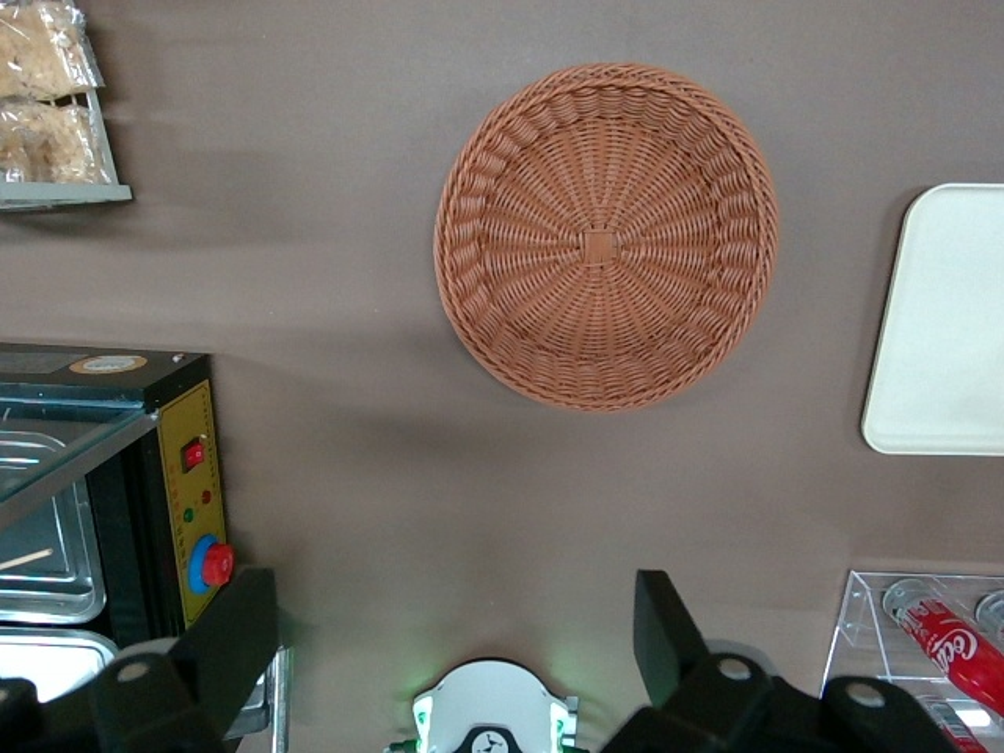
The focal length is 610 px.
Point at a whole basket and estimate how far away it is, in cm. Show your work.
Position in the image: (607, 218)
Edges: (606, 65), (606, 410)
Size in pixels = 410 − 65 = 345 px
Physical size ≈ 28.8 cm
Depth = focal length × physical size ÷ size in pixels = 610 × 28.8 ÷ 345 = 50.9 cm
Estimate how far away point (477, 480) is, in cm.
64.9
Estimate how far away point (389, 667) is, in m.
0.73
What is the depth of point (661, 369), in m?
0.57
